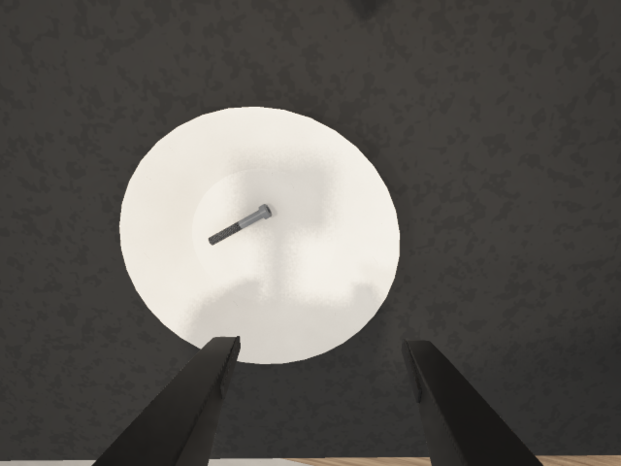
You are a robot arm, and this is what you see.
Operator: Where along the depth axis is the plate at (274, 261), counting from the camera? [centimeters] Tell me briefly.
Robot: Looking through the camera, the plate at (274, 261) is about 22.1 cm away.
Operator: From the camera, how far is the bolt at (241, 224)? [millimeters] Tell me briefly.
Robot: The bolt at (241, 224) appears at a camera distance of 207 mm.
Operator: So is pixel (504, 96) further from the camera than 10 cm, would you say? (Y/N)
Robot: Y
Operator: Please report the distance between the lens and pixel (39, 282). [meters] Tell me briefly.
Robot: Pixel (39, 282) is at a depth of 0.234 m.
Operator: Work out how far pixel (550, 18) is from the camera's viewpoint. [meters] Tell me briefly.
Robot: Seen from the camera, pixel (550, 18) lies at a depth of 0.178 m.
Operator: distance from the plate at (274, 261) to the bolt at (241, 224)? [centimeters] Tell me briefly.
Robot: Measured point to point, the plate at (274, 261) and the bolt at (241, 224) are 3.0 cm apart.
